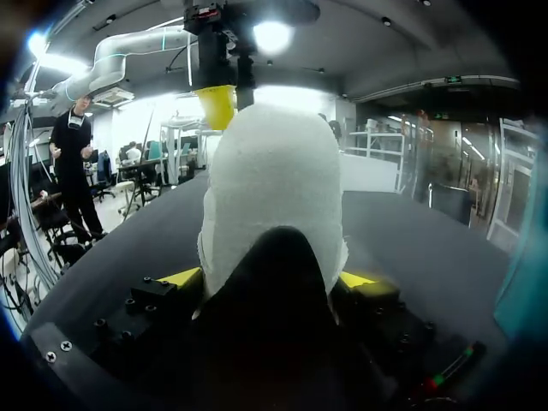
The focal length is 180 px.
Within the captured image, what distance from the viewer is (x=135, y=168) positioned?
5.324 ft

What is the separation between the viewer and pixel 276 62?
3370 millimetres

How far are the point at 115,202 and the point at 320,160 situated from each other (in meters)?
4.07

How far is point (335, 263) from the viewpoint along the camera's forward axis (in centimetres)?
8.9

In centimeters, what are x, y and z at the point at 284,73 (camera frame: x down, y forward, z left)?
(-347.1, 371.5, -43.2)

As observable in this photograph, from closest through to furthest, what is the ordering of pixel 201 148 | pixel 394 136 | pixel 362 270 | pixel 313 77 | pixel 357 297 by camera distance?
pixel 357 297 → pixel 362 270 → pixel 394 136 → pixel 201 148 → pixel 313 77

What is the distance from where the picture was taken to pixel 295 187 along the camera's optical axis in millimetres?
79

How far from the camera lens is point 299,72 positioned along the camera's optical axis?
3756mm

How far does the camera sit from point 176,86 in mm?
3332

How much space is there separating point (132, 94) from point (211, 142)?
8.859ft

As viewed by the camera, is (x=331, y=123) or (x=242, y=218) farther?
(x=331, y=123)

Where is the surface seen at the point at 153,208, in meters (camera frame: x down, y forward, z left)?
(0.001, 0.292, 0.215)

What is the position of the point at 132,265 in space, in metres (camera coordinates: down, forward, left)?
(0.057, 0.136, 0.134)

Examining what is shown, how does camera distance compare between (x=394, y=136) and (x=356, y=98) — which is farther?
(x=356, y=98)

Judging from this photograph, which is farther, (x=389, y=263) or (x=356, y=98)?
(x=356, y=98)

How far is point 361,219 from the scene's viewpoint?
10.55 inches

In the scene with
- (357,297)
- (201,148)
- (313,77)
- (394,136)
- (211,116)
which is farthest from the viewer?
(313,77)

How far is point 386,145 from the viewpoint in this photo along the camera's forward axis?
3.24 meters

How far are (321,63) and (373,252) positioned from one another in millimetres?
4842

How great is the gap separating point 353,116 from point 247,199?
18.733ft

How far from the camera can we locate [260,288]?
7.0 cm

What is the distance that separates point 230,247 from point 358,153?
16.238 ft

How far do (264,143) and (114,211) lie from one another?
334.2 cm
